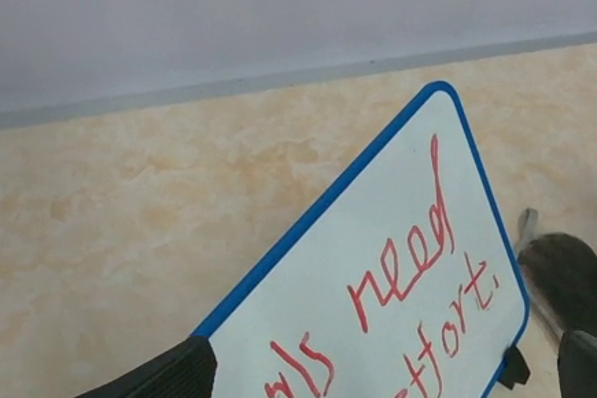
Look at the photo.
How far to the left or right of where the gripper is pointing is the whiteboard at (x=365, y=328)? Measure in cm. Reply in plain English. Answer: Estimate: 1.1 centimeters left.
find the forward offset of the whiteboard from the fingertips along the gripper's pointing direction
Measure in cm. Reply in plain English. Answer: The whiteboard is 9.9 centimeters ahead.
